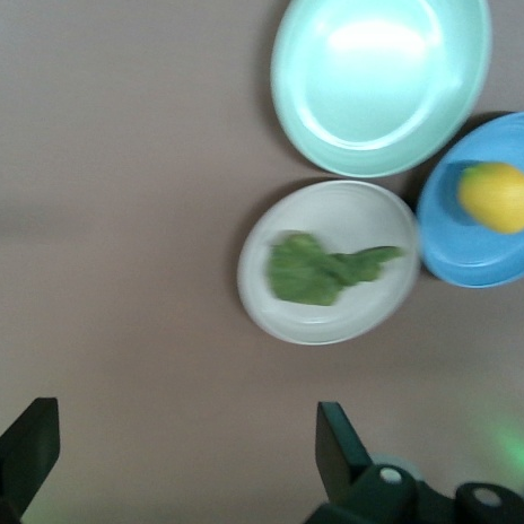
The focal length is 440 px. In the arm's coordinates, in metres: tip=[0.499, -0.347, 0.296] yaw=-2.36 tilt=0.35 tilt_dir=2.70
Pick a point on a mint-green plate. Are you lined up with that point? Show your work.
Mint-green plate: pixel (378, 71)
Going straight down, the gripper lands at: (165, 198)
Error right in the picture: about 0.205 m
Error up in the picture: about 0.113 m
Picture right, in the arm's axes = (cos(yaw), sin(yaw)) = (cos(-2.36), sin(-2.36)) = (-0.710, -0.704)
Picture up, in the arm's axes = (-sin(yaw), cos(yaw)) = (0.704, -0.710)
Move = error right * picture right + error up * picture up = 0.205 * (-0.710, -0.704) + 0.113 * (0.704, -0.710) = (-0.066, -0.225) m
Goal = tip + move = (0.499, -0.347) + (-0.066, -0.225) = (0.433, -0.572) m
Length of the move = sqrt((-0.066)^2 + (-0.225)^2) = 0.234 m
Lined up (within 0.02 m)? 0.234 >= 0.02, so no
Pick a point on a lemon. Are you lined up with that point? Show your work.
Lemon: pixel (497, 193)
Going straight down, the gripper lands at: (165, 198)
Error right in the picture: about 0.320 m
Error up in the picture: about 0.002 m
Picture right, in the arm's axes = (cos(yaw), sin(yaw)) = (cos(-2.36), sin(-2.36)) = (-0.710, -0.704)
Picture up, in the arm's axes = (-sin(yaw), cos(yaw)) = (0.704, -0.710)
Move = error right * picture right + error up * picture up = 0.320 * (-0.710, -0.704) + 0.002 * (0.704, -0.710) = (-0.226, -0.227) m
Goal = tip + move = (0.499, -0.347) + (-0.226, -0.227) = (0.273, -0.574) m
Length of the move = sqrt((-0.226)^2 + (-0.227)^2) = 0.320 m
Lined up (within 0.02 m)? 0.320 >= 0.02, so no
